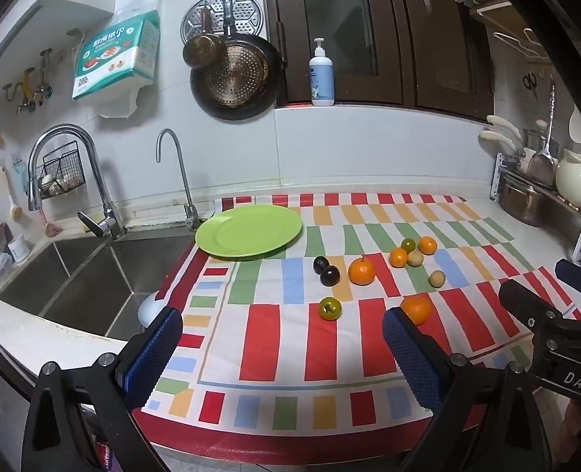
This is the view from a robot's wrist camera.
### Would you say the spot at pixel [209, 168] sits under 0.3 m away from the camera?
no

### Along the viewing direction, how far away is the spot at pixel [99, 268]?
0.519 m

